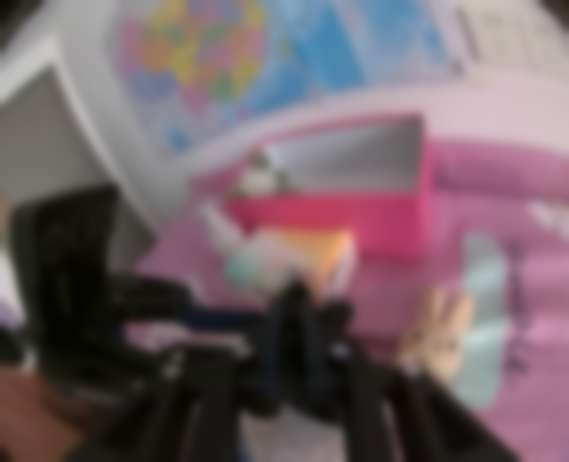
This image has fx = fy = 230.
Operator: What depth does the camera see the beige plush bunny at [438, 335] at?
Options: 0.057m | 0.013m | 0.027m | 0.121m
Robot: 0.121m
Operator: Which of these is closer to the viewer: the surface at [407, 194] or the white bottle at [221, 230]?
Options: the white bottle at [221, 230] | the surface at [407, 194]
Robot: the surface at [407, 194]
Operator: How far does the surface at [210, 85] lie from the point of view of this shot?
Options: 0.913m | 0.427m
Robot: 0.427m
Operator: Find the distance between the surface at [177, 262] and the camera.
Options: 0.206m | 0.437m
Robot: 0.437m
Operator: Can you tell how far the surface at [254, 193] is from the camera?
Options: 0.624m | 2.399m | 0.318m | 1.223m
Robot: 0.318m
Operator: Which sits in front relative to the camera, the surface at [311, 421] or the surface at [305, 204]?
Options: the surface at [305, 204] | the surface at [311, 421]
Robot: the surface at [311, 421]
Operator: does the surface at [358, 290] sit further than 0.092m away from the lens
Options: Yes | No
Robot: Yes
